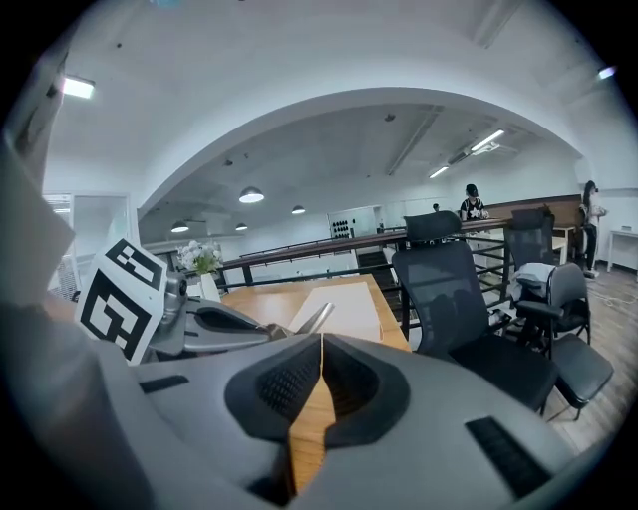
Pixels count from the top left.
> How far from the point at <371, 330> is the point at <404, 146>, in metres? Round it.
5.18 metres
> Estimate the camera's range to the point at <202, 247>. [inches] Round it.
24 inches
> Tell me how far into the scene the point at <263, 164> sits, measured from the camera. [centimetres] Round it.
344 centimetres
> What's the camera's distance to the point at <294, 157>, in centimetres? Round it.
350 centimetres
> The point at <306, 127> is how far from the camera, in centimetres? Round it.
252 centimetres
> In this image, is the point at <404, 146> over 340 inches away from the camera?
no
